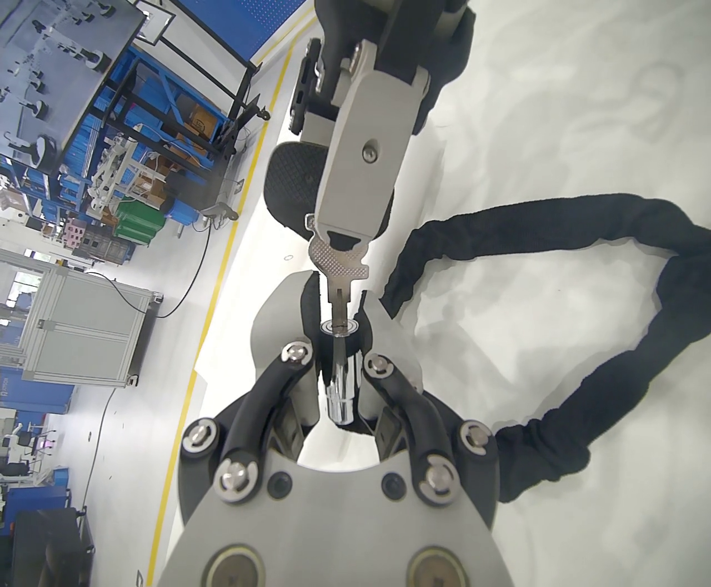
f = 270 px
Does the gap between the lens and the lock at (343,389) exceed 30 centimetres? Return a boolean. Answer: False
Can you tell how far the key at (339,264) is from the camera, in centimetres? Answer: Approx. 11.0 centimetres.
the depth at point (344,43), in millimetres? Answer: Approx. 72 millimetres.
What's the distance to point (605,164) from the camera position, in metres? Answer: Approx. 0.161 metres.
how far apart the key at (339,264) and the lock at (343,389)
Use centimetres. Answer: Approx. 5.2 centimetres.
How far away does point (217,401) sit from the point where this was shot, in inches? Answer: Approx. 13.7 inches.
